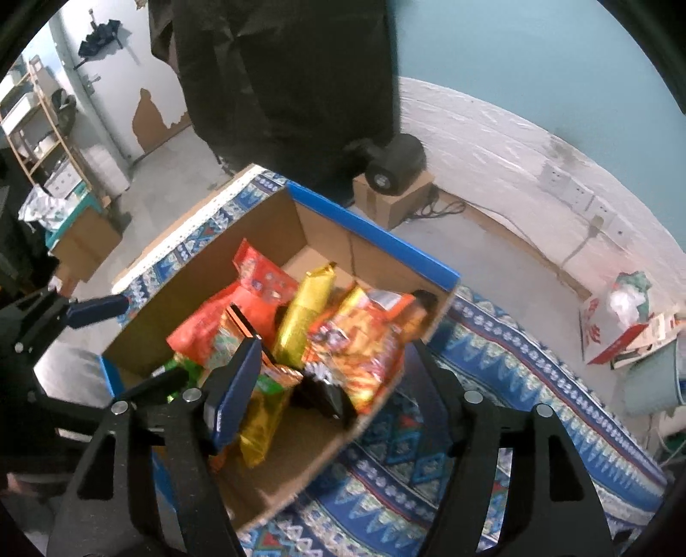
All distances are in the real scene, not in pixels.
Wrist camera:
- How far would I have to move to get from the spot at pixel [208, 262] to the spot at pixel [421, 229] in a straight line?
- 28.2 inches
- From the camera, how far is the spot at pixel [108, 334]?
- 31.3 inches
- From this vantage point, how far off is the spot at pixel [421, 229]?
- 32.5 inches
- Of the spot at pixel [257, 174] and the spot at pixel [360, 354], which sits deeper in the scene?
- the spot at pixel [257, 174]
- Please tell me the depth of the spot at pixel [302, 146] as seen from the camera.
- 24.4 inches
